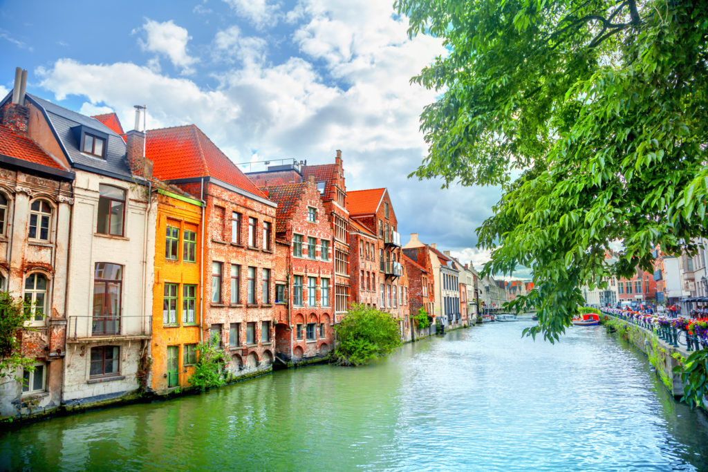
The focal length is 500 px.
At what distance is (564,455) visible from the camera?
12531mm

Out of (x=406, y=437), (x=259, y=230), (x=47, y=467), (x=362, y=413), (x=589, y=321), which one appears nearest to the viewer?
(x=47, y=467)

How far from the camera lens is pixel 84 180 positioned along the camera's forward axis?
1791 cm

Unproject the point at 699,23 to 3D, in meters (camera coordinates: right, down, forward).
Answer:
(3.44, -2.12, 4.97)

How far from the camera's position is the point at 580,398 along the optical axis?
19766 millimetres

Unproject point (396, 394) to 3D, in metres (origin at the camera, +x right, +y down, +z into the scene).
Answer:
(1.83, 6.83, 21.55)

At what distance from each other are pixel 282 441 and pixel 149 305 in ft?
29.4

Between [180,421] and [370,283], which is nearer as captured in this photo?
[180,421]

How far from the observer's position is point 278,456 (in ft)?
41.6

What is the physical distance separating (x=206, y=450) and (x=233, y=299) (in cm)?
1252

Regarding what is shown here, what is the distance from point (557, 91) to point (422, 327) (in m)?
52.5

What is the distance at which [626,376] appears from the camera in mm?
24953

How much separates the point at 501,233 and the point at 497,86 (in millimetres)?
1997

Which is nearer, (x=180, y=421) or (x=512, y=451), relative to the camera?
(x=512, y=451)

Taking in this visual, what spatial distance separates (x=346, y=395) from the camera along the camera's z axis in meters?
21.1

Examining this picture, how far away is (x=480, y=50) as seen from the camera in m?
6.36

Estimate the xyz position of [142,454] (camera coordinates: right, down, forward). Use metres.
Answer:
(-5.42, 5.59, 12.77)

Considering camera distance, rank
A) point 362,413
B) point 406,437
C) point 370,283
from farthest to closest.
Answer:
point 370,283, point 362,413, point 406,437

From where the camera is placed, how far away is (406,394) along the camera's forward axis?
70.2ft

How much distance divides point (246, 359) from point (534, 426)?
14.9m

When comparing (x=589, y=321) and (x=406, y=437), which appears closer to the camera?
(x=406, y=437)

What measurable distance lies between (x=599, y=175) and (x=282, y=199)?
90.4ft

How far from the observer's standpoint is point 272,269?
2820 cm
